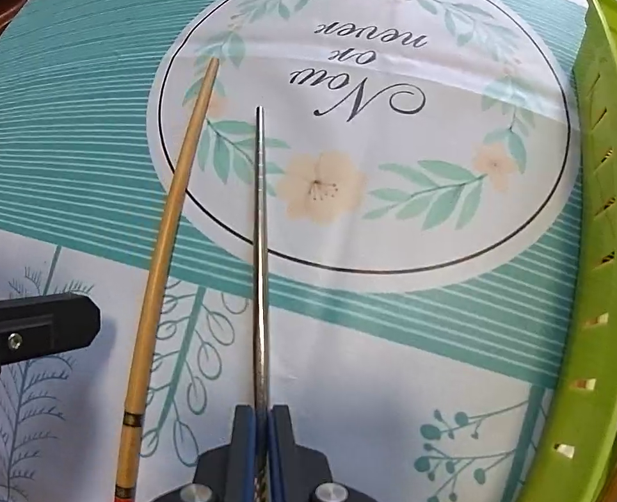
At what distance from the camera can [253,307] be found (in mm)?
135

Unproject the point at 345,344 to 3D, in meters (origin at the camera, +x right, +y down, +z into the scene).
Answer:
(0.013, 0.031, 0.128)

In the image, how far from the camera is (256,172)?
0.493 feet

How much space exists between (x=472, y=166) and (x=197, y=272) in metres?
0.113

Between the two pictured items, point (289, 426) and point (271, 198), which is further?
point (271, 198)

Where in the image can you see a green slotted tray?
(604, 271)

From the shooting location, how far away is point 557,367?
0.115 m

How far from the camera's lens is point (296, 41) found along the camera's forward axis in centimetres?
17.2

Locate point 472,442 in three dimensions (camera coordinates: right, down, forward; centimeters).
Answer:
(5.7, 6.1, 11.2)

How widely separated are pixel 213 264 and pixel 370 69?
0.359 ft

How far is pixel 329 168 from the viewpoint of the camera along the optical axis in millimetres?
148

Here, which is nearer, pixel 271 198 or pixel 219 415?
pixel 219 415

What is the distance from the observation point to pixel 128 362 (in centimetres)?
13.6

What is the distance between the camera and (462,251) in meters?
0.132

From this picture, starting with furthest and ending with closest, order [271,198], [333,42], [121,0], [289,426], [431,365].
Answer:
1. [121,0]
2. [333,42]
3. [271,198]
4. [431,365]
5. [289,426]

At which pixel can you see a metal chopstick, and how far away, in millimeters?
(260, 259), 139 millimeters

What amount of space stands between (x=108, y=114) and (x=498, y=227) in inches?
7.38

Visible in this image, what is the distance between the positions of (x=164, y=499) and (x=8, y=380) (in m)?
0.140

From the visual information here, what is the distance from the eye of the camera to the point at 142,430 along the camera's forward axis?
0.417 feet
